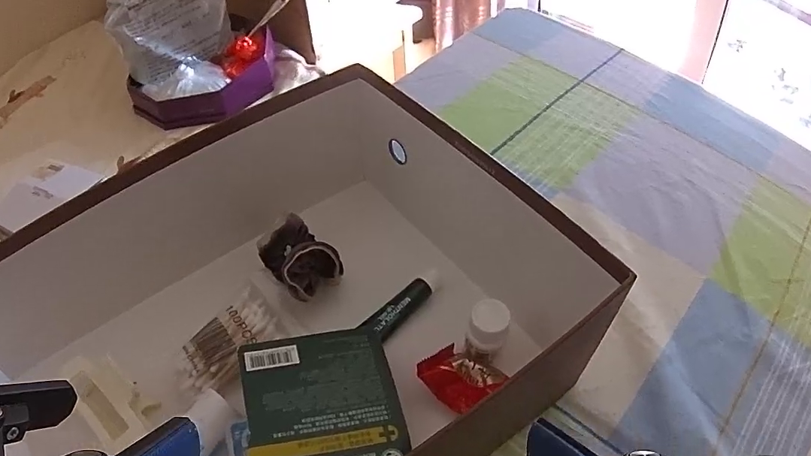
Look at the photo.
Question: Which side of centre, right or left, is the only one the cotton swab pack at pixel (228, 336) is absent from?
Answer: Right

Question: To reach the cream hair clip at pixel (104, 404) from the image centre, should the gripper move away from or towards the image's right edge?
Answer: Away from

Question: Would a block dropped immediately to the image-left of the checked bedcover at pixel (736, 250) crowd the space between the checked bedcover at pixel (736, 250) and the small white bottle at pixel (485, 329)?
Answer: Yes

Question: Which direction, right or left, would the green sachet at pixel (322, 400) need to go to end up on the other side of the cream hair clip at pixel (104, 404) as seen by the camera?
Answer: Left

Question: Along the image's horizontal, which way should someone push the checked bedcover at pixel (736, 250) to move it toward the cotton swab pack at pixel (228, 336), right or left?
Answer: Left

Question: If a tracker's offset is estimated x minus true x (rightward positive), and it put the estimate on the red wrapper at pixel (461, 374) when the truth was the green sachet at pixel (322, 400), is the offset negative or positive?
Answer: Positive

